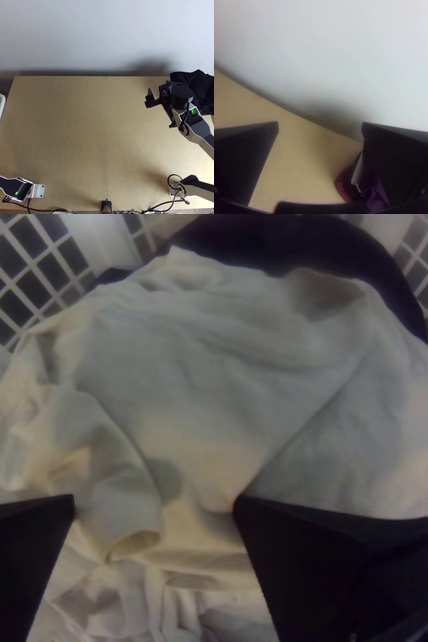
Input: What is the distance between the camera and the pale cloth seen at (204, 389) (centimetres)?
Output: It's 12.4 cm away.
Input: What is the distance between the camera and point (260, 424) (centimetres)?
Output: It's 12.0 cm away.
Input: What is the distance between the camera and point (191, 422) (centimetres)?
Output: It's 11.8 cm away.
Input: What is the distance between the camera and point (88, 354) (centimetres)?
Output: It's 13.2 cm away.
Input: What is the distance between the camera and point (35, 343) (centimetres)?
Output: It's 14.7 cm away.
